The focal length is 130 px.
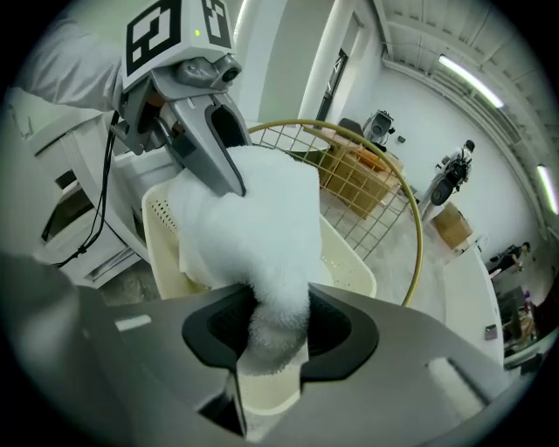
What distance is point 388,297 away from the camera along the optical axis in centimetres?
72.7

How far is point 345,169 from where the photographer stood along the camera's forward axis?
1195 millimetres

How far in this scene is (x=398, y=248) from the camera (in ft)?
3.57

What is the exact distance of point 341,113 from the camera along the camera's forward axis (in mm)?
1681

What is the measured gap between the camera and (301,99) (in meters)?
1.22

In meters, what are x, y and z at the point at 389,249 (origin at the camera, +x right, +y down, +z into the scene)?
(1.056, 0.293, 1.049)

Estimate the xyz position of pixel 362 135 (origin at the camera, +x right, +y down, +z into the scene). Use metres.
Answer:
(1.047, -1.053, 1.344)

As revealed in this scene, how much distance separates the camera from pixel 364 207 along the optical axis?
3.959 ft

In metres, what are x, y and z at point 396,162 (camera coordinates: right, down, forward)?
(1.317, -0.634, 1.131)

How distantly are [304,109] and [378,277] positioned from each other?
1869 mm

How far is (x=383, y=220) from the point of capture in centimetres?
134.4

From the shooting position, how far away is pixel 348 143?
3.992 ft

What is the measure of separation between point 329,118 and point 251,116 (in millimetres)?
1637

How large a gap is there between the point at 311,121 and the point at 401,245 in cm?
161.0

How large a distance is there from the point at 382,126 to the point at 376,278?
2239mm

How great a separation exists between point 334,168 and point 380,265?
0.99 m

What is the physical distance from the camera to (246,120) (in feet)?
2.84

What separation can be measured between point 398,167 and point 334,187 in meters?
0.80
